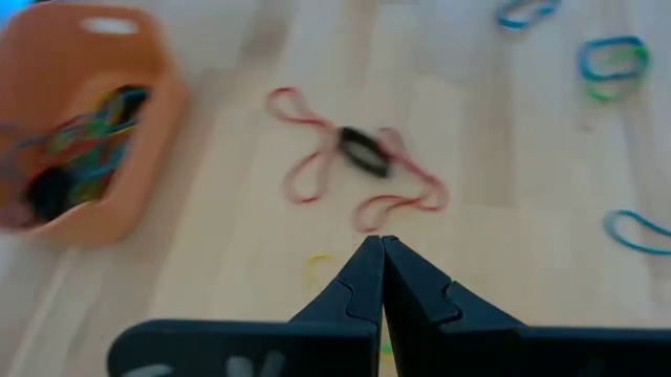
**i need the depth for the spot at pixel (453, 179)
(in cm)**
Roughly 29.4 cm

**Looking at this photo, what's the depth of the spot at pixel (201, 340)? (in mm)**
Roughly 35 mm

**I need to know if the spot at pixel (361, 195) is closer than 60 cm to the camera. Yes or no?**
Yes

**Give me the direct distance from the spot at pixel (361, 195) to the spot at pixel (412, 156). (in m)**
Roughly 0.060 m

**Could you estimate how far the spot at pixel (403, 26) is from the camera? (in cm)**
Roughly 36.8 cm

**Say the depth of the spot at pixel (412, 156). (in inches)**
Roughly 12.0 in

